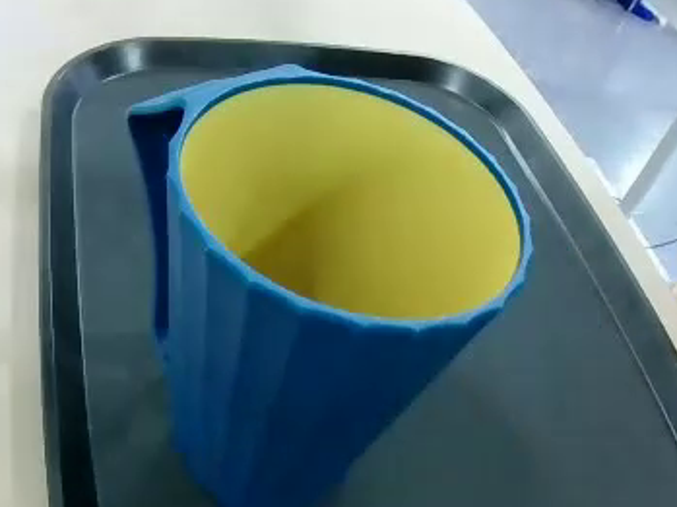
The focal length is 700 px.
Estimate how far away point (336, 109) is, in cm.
17.0
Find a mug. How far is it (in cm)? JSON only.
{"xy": [326, 309], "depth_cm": 12.6}
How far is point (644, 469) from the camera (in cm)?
26.3
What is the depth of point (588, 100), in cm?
234.7
